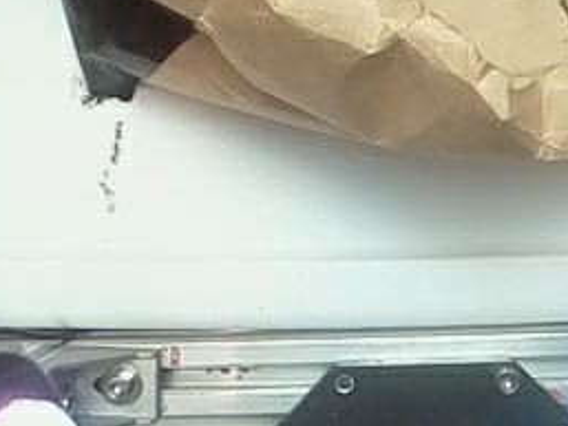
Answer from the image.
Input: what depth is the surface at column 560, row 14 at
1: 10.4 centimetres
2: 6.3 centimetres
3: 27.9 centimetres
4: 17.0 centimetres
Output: 3
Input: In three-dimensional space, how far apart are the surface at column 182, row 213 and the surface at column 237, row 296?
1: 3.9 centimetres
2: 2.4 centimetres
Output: 1
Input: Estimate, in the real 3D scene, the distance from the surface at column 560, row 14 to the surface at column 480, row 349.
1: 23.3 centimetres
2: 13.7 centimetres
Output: 2
